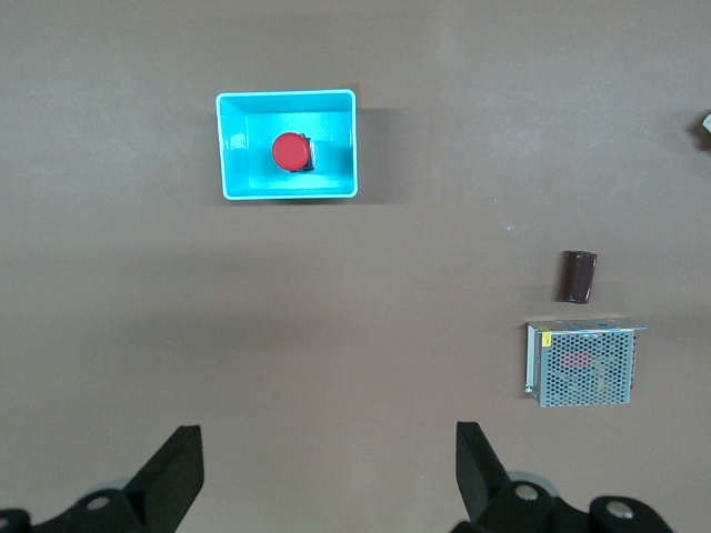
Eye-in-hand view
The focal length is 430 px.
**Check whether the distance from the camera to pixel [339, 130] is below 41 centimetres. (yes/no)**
No

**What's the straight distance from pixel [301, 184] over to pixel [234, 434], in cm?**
Roughly 36 centimetres.

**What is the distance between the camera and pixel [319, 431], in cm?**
59 centimetres or so.

